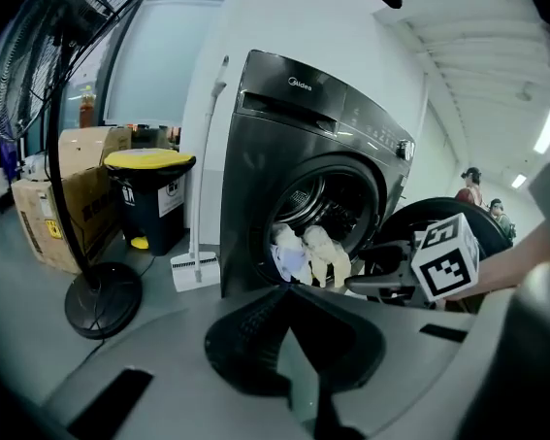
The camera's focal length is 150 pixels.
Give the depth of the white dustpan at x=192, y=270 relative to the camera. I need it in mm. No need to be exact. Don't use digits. six hundred sixty-one millimetres
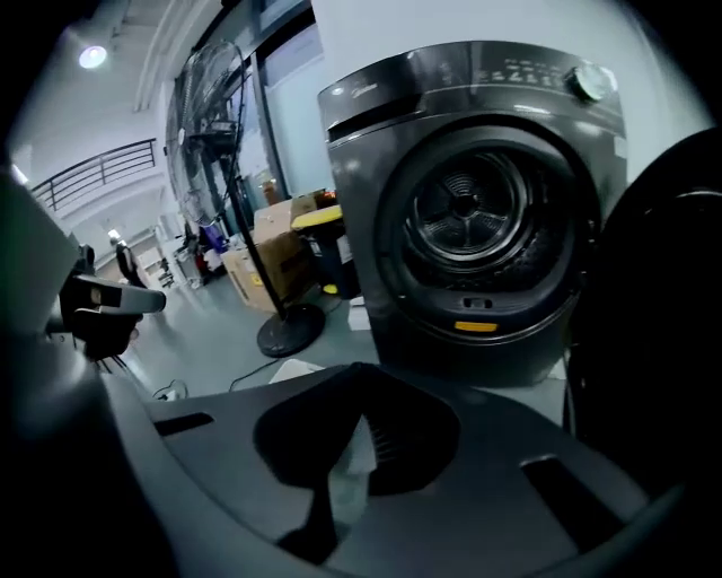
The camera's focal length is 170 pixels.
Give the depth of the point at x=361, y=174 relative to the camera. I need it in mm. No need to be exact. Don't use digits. two hundred eighty-six millimetres
